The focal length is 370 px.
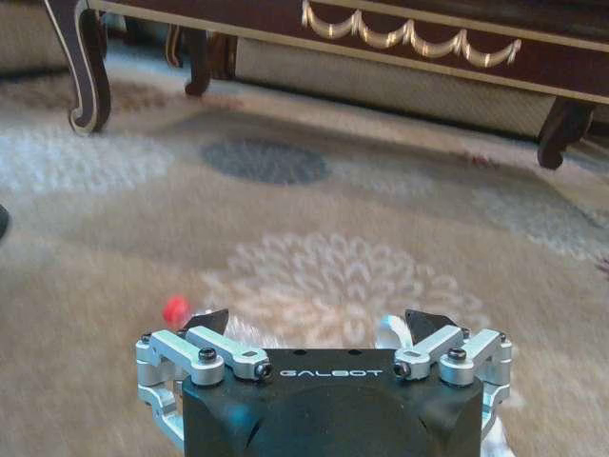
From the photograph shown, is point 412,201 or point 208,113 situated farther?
point 208,113

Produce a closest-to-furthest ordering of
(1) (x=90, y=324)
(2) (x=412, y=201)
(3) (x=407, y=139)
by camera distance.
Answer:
(1) (x=90, y=324), (2) (x=412, y=201), (3) (x=407, y=139)

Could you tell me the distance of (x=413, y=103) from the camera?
75.81 inches

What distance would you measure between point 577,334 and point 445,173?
0.729 metres

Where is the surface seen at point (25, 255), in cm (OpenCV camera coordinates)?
(-39.4, 3.6, 53.0)

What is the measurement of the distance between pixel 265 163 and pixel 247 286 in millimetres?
544

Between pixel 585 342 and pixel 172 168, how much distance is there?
0.867m

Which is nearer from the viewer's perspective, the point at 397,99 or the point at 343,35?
the point at 343,35

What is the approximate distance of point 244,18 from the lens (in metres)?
0.812

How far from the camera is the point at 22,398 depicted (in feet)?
1.150

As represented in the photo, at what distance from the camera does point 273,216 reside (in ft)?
2.483

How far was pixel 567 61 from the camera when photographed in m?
0.752

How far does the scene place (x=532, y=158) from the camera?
163.2 centimetres

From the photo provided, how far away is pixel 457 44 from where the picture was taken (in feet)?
2.524

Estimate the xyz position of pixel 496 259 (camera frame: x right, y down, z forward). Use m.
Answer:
(0.399, 0.058, 0.752)

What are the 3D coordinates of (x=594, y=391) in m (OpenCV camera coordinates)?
(0.380, 0.208, 0.477)

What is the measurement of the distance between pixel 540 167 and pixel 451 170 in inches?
21.79

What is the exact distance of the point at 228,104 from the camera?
5.204 ft

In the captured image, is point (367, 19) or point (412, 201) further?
point (412, 201)

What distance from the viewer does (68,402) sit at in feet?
1.161

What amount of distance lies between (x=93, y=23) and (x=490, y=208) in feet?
3.643

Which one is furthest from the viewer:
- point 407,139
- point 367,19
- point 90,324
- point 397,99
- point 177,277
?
point 397,99

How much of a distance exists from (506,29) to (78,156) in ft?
3.182
